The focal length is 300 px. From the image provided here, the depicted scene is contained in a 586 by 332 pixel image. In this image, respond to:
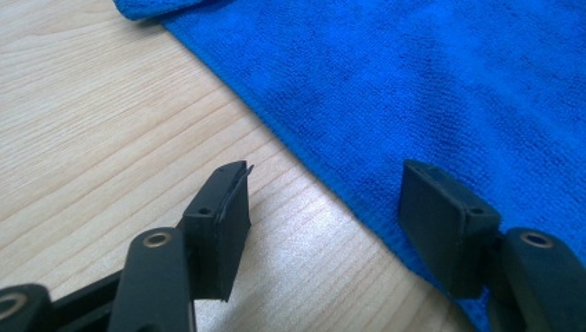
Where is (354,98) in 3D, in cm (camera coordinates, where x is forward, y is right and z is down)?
(13.3, 2.7, -3.0)

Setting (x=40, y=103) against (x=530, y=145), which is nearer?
(x=530, y=145)

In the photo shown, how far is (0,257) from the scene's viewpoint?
0.352 ft

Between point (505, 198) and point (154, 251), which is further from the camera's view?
point (505, 198)

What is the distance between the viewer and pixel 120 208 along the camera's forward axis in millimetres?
115

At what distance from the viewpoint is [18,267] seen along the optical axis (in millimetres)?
105

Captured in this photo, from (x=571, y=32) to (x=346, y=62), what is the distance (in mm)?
117

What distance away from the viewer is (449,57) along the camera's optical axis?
0.463 feet

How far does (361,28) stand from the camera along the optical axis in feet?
0.506

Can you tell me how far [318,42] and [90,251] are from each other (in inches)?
5.26

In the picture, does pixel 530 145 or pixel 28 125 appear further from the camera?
pixel 28 125

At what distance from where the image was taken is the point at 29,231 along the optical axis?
11.1 cm

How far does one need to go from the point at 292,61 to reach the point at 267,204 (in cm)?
7.3

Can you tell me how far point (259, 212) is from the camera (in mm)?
112

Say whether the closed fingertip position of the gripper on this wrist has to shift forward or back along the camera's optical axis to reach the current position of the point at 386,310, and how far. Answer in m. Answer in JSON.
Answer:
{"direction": "back", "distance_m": 0.018}

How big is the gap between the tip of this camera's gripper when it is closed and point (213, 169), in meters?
0.043

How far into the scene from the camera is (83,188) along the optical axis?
0.119 meters

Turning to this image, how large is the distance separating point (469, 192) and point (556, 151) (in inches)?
2.05

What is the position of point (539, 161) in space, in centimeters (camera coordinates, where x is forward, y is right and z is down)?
(9.8, 8.1, -0.2)

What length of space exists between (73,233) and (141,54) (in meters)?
0.094

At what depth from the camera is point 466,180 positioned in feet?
0.314

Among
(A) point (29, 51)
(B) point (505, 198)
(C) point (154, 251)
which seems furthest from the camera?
(A) point (29, 51)

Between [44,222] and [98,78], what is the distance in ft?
0.242

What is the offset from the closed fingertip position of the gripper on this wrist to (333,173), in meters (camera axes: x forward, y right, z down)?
(0.004, 0.006, -0.004)

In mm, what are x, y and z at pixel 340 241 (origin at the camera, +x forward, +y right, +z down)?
(106, 17, 27)

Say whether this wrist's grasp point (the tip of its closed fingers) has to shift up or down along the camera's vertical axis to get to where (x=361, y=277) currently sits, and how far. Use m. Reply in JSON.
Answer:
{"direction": "down", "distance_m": 0.030}

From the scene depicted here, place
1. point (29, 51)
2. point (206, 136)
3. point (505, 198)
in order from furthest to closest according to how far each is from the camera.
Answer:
1. point (29, 51)
2. point (206, 136)
3. point (505, 198)
